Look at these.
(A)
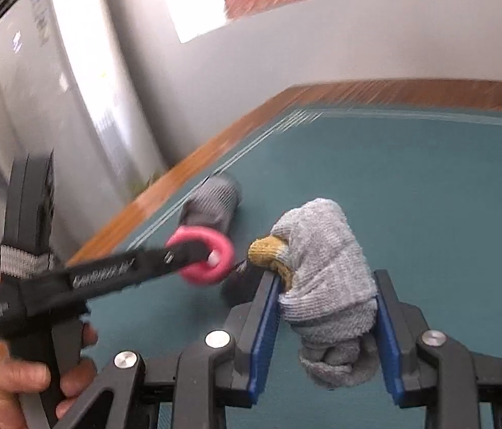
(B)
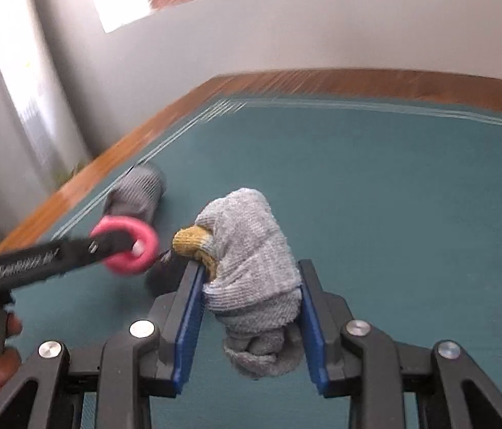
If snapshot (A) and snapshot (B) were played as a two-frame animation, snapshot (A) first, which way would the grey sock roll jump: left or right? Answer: left
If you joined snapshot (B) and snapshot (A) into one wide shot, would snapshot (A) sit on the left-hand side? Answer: yes
